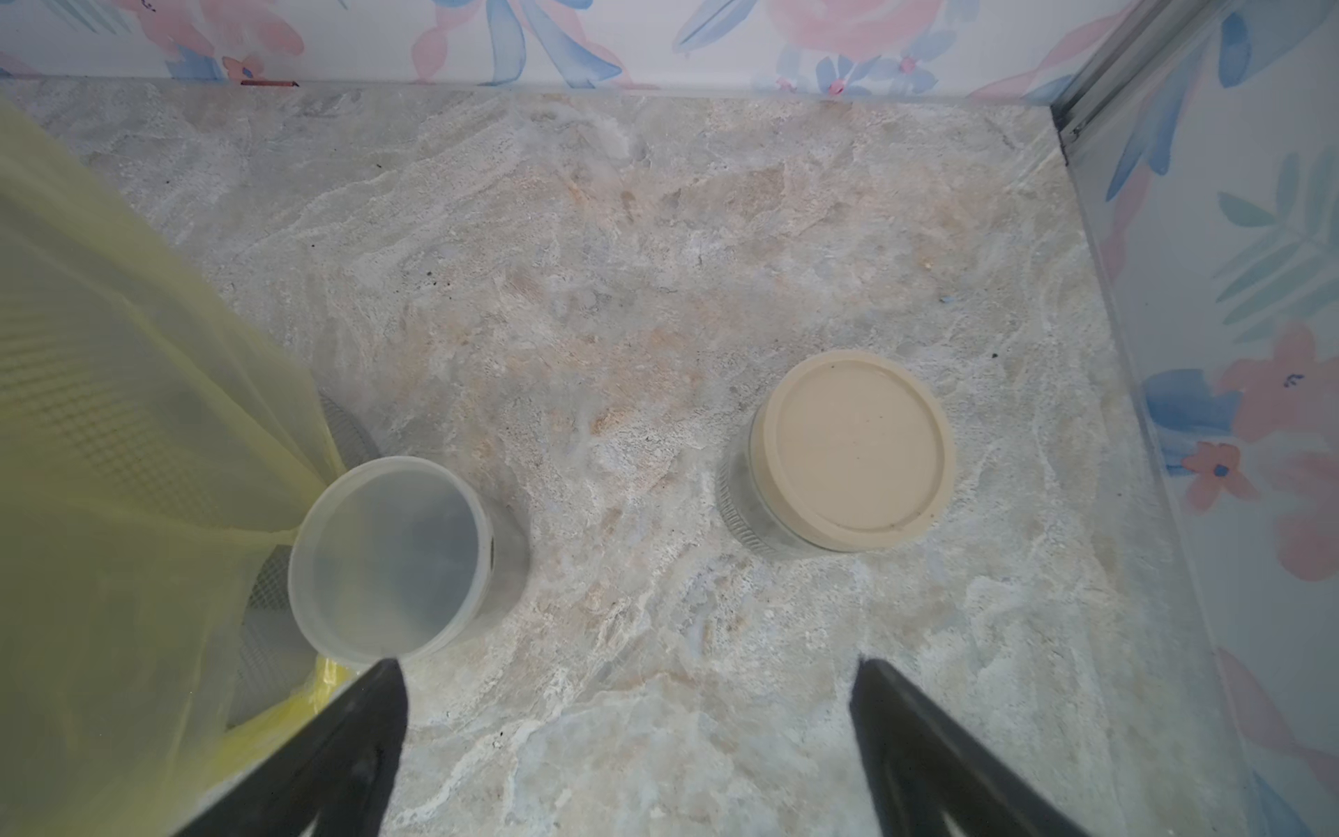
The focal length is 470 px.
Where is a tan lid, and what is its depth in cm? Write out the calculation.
Position in the image: (853, 457)
Edge pixels: (794, 532), (914, 379)
Size in pixels = sqrt((914 - 794)^2 + (532 - 379)^2) = 194 px
Physical size: about 8.2 cm
Distance from the camera = focal length * physical size / size in pixels = 470 * 8.2 / 194 = 19.9 cm
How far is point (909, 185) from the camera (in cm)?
39.4
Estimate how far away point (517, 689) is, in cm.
28.3
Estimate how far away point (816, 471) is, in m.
0.196
